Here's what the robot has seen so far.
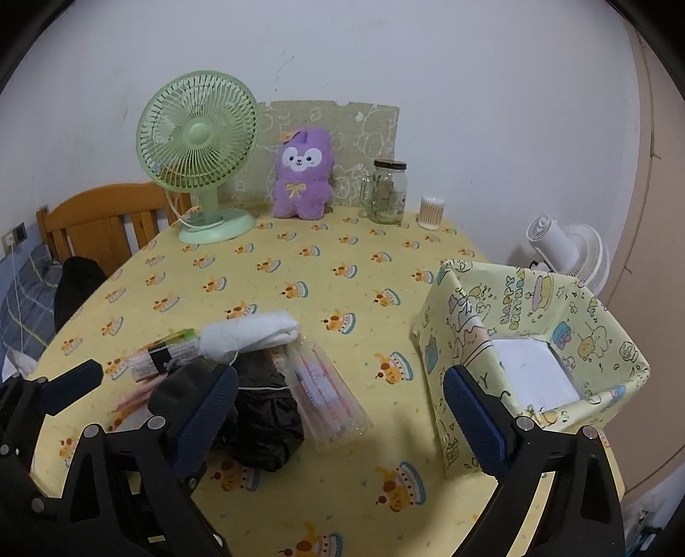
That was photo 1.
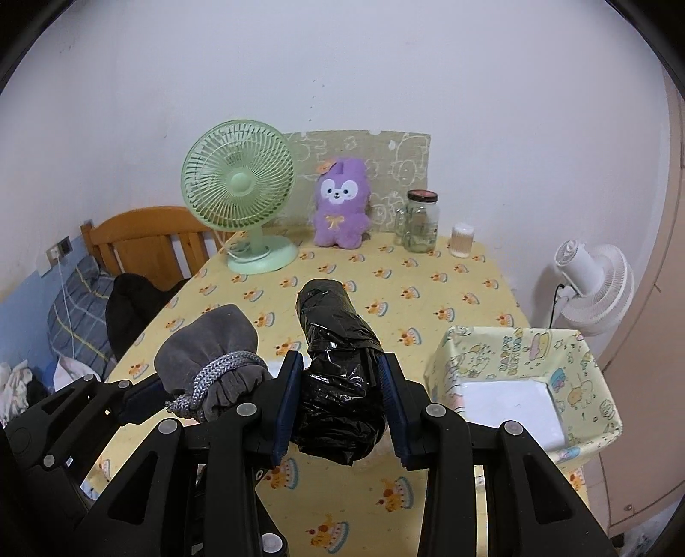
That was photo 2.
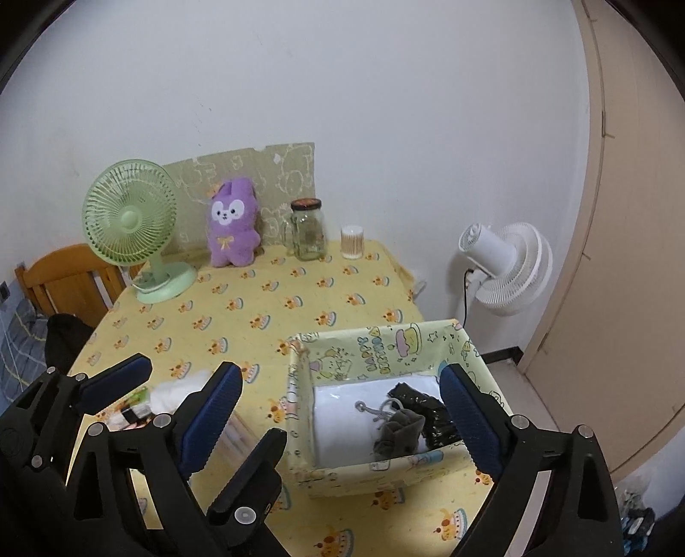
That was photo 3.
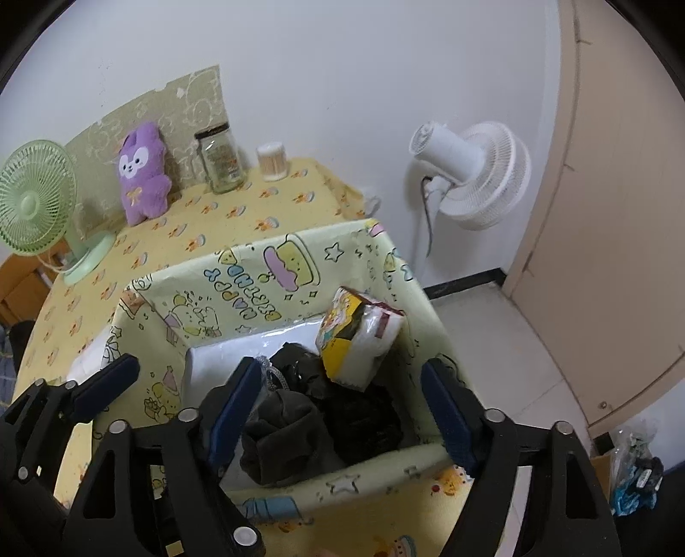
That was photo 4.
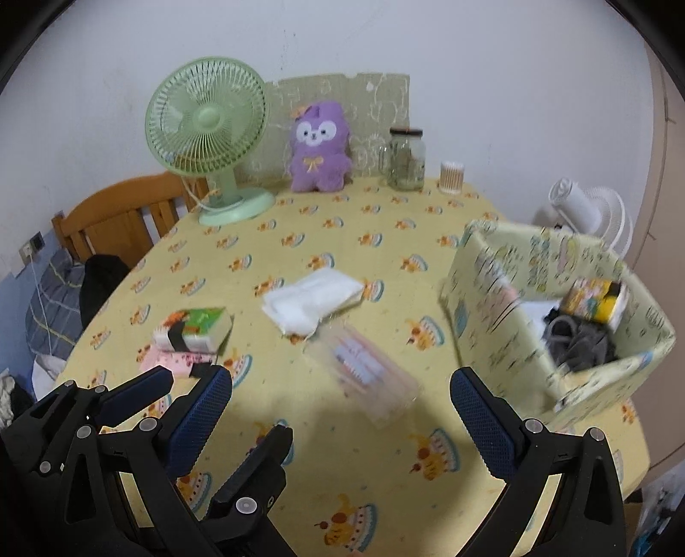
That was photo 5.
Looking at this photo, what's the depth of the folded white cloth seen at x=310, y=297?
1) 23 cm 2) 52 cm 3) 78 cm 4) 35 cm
1

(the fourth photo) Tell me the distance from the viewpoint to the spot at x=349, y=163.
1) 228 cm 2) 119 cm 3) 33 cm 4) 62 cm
4

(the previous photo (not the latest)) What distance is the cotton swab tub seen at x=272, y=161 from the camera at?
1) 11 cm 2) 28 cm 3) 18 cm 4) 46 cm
4

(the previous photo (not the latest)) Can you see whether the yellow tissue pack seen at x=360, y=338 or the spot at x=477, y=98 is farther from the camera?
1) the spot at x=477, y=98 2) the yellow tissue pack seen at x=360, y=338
1

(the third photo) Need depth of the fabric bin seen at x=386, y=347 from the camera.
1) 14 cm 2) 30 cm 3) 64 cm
2

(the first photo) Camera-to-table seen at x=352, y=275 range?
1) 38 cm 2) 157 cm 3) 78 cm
1

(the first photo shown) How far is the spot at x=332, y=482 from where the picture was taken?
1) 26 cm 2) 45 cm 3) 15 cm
3

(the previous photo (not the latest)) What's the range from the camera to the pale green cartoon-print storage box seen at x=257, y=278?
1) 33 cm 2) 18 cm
2

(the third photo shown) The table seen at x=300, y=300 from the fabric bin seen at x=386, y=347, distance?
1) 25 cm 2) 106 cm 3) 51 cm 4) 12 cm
1

